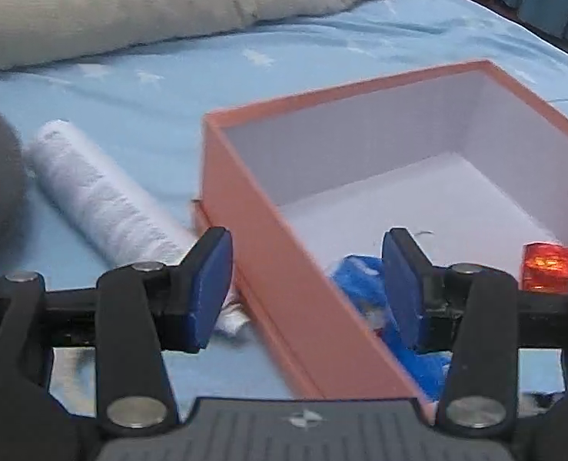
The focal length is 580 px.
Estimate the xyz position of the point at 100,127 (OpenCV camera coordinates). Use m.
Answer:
(-0.178, -0.095, 0.530)

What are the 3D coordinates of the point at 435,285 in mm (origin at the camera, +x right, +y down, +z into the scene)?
(30, 12, 112)

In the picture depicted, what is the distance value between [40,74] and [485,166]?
48.2 cm

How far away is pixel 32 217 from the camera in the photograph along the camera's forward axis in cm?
44.4

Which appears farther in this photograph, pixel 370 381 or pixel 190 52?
pixel 190 52

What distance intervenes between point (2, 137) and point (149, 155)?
15.7 cm

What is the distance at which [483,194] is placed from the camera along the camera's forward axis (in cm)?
55.7

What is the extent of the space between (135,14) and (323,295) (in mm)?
417

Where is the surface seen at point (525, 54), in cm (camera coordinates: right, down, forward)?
(37.2, -25.9, 79.5)

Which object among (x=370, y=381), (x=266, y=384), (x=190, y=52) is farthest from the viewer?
(x=190, y=52)

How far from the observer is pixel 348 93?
456 mm

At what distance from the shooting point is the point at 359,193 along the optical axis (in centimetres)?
53.5

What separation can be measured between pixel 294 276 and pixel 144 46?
409 millimetres

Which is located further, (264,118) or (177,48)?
(177,48)

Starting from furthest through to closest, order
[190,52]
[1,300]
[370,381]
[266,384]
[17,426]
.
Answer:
1. [190,52]
2. [266,384]
3. [370,381]
4. [1,300]
5. [17,426]

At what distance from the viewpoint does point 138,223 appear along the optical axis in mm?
402

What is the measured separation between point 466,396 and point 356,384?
253mm

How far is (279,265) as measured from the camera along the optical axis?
0.351 metres

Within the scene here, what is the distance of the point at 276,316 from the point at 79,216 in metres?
0.170

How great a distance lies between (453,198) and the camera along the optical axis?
547 millimetres

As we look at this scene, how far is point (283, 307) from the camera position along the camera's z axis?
1.196 ft

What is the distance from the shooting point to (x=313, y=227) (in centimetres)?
49.9
